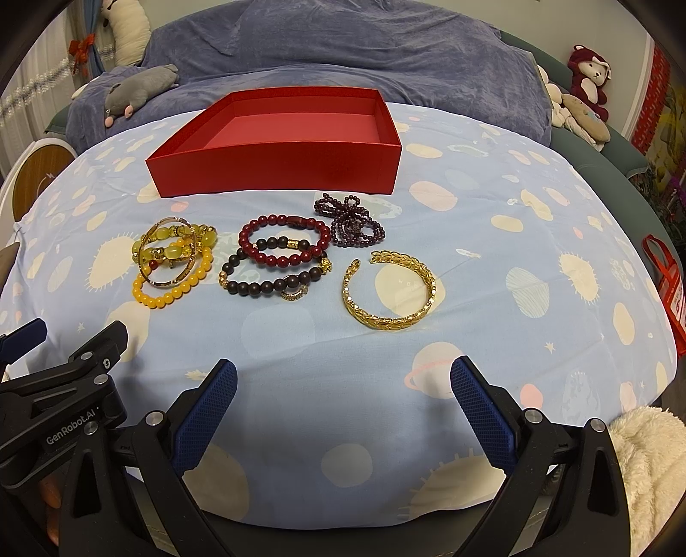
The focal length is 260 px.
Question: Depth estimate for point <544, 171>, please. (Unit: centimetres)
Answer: 33

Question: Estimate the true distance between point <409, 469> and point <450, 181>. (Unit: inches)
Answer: 10

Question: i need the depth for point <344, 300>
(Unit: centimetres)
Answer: 16

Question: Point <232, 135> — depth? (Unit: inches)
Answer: 12

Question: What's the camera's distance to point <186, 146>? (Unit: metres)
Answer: 0.25

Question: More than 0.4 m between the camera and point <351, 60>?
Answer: Yes.

